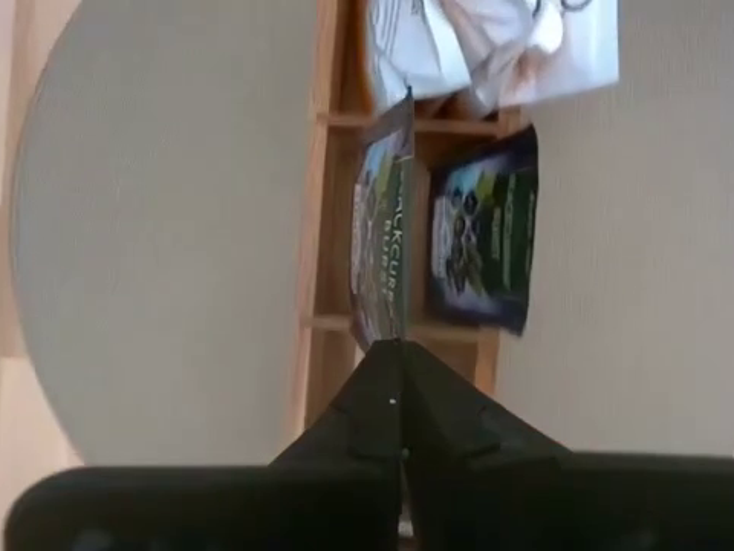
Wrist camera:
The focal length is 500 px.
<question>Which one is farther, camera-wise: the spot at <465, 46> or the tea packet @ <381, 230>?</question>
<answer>the spot at <465, 46></answer>
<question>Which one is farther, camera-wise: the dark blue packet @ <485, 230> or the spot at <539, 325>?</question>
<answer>the spot at <539, 325></answer>
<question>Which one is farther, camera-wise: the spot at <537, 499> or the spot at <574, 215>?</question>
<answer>the spot at <574, 215></answer>
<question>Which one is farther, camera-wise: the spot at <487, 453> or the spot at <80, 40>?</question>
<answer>the spot at <80, 40></answer>
